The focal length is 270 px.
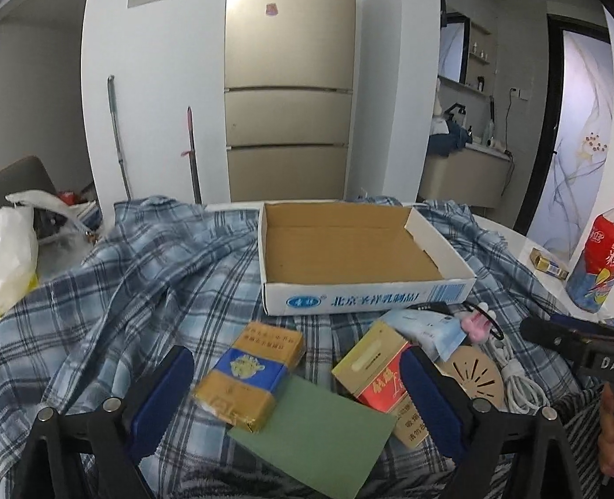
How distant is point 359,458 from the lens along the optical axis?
0.127 m

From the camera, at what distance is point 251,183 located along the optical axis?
113.0 cm

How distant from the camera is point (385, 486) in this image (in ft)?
0.365

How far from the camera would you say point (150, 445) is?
5.4 cm

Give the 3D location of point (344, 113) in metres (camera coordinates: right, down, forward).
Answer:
(0.161, -0.583, 1.046)

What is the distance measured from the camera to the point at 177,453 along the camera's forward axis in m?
0.130

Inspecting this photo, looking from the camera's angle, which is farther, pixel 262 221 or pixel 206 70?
pixel 206 70

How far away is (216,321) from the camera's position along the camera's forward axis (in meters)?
0.243

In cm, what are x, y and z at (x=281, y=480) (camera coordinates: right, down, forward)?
(-1.4, 13.7, 11.7)

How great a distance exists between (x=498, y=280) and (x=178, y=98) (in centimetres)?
162.9

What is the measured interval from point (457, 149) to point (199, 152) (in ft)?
4.871

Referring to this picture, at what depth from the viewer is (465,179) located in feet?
4.666

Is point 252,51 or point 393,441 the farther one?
point 252,51

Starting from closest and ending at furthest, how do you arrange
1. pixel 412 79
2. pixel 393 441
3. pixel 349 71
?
1. pixel 393 441
2. pixel 349 71
3. pixel 412 79

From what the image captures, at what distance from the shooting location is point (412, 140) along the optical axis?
1.254m

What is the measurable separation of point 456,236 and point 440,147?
114.7 cm

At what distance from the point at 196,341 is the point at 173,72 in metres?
1.560

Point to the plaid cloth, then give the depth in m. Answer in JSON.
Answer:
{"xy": [129, 291], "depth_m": 0.233}
